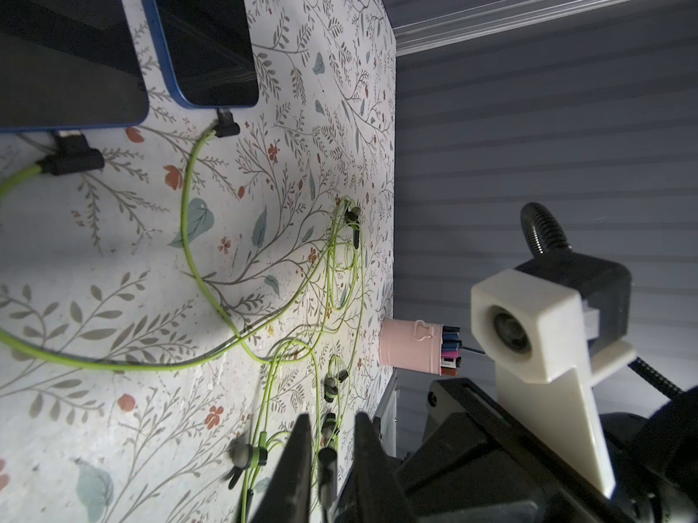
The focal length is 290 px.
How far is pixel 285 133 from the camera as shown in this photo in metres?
0.246

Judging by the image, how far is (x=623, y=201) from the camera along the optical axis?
58.7 centimetres

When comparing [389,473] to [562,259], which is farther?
[562,259]

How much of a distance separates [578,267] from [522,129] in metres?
0.632

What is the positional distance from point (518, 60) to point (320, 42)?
0.516m

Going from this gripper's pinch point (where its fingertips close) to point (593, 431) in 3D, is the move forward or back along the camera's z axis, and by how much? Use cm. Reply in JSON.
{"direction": "forward", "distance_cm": 1.7}

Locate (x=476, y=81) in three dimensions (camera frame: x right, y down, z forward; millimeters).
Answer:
(268, -360, 644)

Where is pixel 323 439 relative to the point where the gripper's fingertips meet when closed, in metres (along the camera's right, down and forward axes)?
(-0.025, 0.144, 0.246)

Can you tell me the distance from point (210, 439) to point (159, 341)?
76 mm

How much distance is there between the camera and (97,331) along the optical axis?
115 mm

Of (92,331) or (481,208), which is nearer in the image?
(92,331)

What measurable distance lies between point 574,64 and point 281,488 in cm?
79.2

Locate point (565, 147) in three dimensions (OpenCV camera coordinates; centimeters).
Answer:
(42.4, -21.1, 60.6)

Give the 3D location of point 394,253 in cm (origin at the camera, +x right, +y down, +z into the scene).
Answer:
(11.1, -1.9, 74.2)

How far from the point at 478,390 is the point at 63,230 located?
20.9cm

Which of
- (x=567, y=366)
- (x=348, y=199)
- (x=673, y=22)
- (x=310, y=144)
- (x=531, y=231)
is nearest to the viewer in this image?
(x=567, y=366)

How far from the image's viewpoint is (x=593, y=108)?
0.586m

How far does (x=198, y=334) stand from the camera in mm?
165

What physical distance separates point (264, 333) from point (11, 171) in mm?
164

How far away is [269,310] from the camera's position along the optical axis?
23.1 cm

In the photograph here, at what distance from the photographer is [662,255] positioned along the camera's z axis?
578mm

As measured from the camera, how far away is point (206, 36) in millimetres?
153

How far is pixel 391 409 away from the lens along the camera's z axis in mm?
723

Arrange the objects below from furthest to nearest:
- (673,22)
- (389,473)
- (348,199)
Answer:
1. (673,22)
2. (348,199)
3. (389,473)

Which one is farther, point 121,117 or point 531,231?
point 531,231

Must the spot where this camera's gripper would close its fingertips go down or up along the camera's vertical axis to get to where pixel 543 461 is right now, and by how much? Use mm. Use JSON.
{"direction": "down", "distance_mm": 30}

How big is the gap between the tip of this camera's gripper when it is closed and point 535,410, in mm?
96
